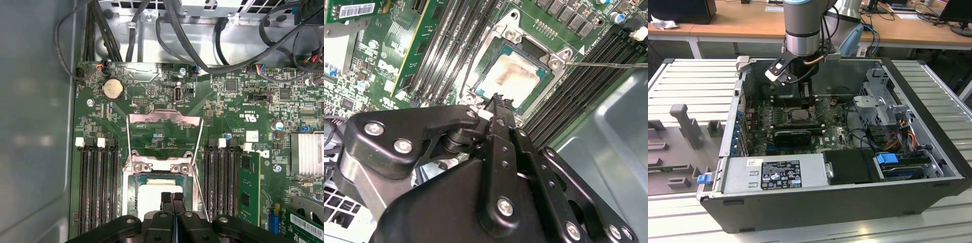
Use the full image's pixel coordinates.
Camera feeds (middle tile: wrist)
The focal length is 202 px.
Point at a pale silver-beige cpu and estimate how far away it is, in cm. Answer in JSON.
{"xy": [517, 76], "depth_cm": 17.7}
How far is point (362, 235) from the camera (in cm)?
21.3
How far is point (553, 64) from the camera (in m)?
0.17
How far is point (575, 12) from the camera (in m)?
0.15
